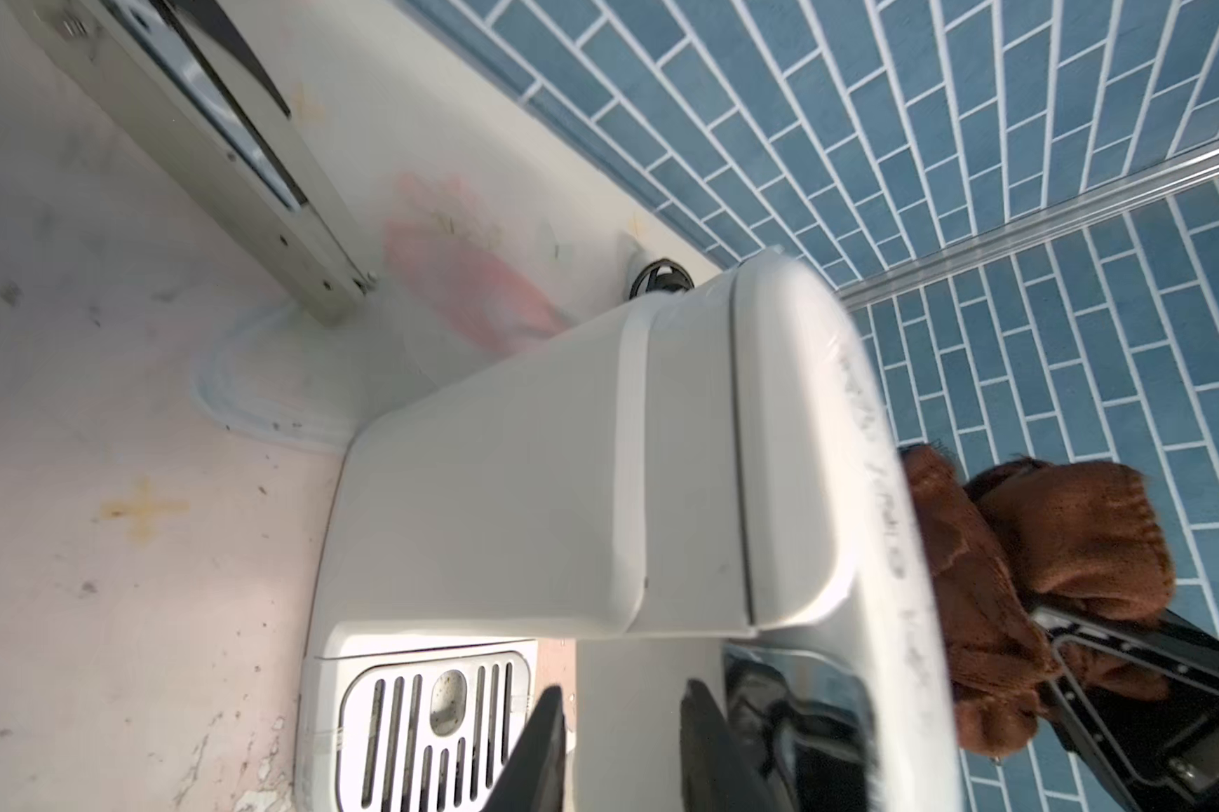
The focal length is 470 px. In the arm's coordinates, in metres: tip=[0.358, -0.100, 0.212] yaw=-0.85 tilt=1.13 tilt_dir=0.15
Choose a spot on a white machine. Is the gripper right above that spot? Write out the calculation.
White machine: pixel (646, 494)
Going straight down, the gripper lands at: (302, 657)
Offset right in the picture ≈ 0.009 m
Offset up in the picture ≈ 0.039 m
Picture right, in the arm's axes = (cos(yaw), sin(yaw)) = (cos(-0.85), sin(-0.85)) = (0.660, -0.751)
Picture up, in the arm's axes = (-sin(yaw), cos(yaw)) = (0.751, 0.660)
Move = offset right × picture right + offset up × picture up = 0.009 × (0.660, -0.751) + 0.039 × (0.751, 0.660) = (0.035, 0.019) m
Target = tip + move = (0.358, -0.100) + (0.035, 0.019) = (0.393, -0.081) m
Length of the move = √(0.035² + 0.019²) = 0.040 m
Lined up (within 0.02 m)? 0.040 ≥ 0.02, so no
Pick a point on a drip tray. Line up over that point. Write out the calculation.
Drip tray: pixel (435, 716)
Going straight down, the gripper lands at: (302, 657)
Offset right in the picture ≈ 0.066 m
Offset up in the picture ≈ -0.028 m
Picture right, in the arm's axes = (cos(yaw), sin(yaw)) = (cos(-0.85), sin(-0.85)) = (0.660, -0.751)
Picture up, in the arm's axes = (-sin(yaw), cos(yaw)) = (0.751, 0.660)
Move = offset right × picture right + offset up × picture up = 0.066 × (0.660, -0.751) + (-0.028) × (0.751, 0.660) = (0.023, -0.068) m
Target = tip + move = (0.358, -0.100) + (0.023, -0.068) = (0.381, -0.168) m
Length of the move = √(0.023² + (-0.068)²) = 0.072 m
Lined up before the move (within 0.02 m)? 0.072 ≥ 0.02, so no
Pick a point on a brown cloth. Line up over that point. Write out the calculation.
Brown cloth: pixel (1043, 529)
Going straight down, the gripper lands at: (302, 657)
Offset right in the picture ≈ 0.147 m
Offset up in the picture ≈ 0.041 m
Picture right, in the arm's axes = (cos(yaw), sin(yaw)) = (cos(-0.85), sin(-0.85)) = (0.660, -0.751)
Picture up, in the arm's axes = (-sin(yaw), cos(yaw)) = (0.751, 0.660)
Move = offset right × picture right + offset up × picture up = 0.147 × (0.660, -0.751) + 0.041 × (0.751, 0.660) = (0.128, -0.083) m
Target = tip + move = (0.358, -0.100) + (0.128, -0.083) = (0.486, -0.183) m
Length of the move = √(0.128² + (-0.083)²) = 0.153 m
Lined up before the move (within 0.02 m)? 0.153 ≥ 0.02, so no
